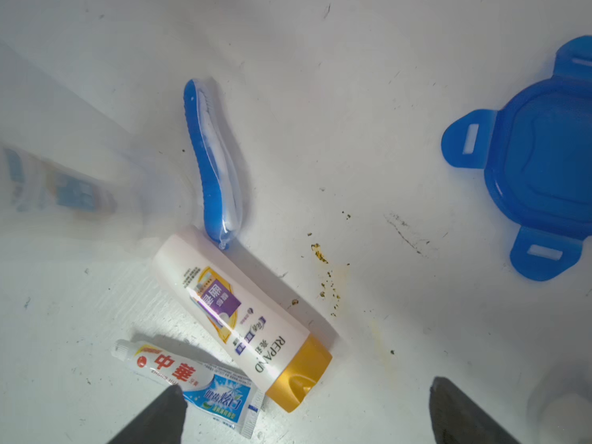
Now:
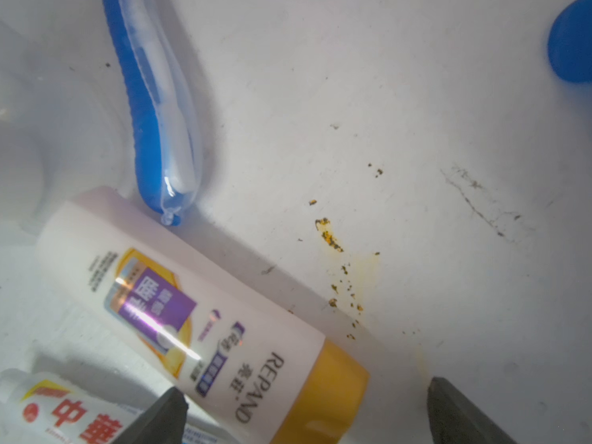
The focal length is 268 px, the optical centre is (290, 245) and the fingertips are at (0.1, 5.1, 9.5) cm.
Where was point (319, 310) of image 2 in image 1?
[314, 299]
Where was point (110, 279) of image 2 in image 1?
[194, 282]
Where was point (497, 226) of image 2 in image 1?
[416, 248]
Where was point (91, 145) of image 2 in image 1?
[173, 199]
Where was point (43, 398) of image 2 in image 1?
[147, 353]
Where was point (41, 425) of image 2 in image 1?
[148, 368]
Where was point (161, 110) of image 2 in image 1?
[221, 184]
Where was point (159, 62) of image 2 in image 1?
[219, 155]
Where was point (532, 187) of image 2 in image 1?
[435, 225]
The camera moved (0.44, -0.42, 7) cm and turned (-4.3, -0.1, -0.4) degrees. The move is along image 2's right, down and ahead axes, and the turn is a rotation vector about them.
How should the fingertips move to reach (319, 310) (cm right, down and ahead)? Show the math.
Match in image 1: (314, 299)
Lens distortion: small, but non-square pixels can throw off triangulation
Estimated depth ≈ 10.2 cm
Right of the camera ≈ 1.1 cm
Down from the camera ≈ 2.3 cm
Offset = (right, down, depth) - fingertips = (1.1, 2.3, 10.2) - (0.1, 5.1, 9.5) = (1.0, -2.8, 0.7) cm
Would closing now pinch that exact spot? no
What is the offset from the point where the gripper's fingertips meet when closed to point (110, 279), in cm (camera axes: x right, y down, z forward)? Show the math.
Match in image 1: (194, 282)
Lens distortion: small
Without the rotation = (194, 282) rotated by (4.3, 0.1, 0.4) degrees = (195, 261)
Parallax in x = 195 - 110 = 85 px
Pixels from centre = 195 - 290 = -95 px
Depth = (focal length * move right - pixels from centre * move ahead) / parallax = (268 * 0.44 - (-95) * 7) / 85 = (117.92 - (-665)) / 85 = 782.92 / 85 = 9.2 cm
Right of the camera = (x - centre x) * depth / focal length = (110 - 290) * 9.2 / 268 = -6.2 cm
Down from the camera = (y - centre y) * depth / focal length = (279 - 245) * 9.2 / 268 = 1.2 cm
Offset = (right, down, depth) - fingertips = (-6.2, 1.2, 9.2) - (0.1, 5.1, 9.5) = (-6.3, -3.9, -0.3) cm
Would closing now pinch that exact spot? no
